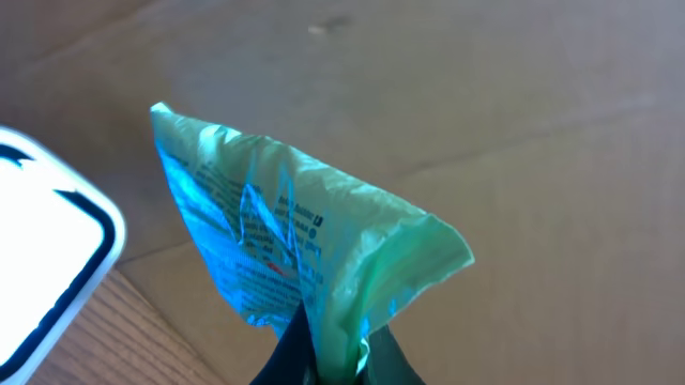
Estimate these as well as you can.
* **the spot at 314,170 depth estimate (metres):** 0.09
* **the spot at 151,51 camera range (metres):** 0.20
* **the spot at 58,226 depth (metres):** 0.16
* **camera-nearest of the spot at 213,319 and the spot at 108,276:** spot at 108,276
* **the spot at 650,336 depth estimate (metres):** 0.29
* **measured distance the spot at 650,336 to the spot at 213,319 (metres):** 0.38
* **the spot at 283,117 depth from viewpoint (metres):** 0.22
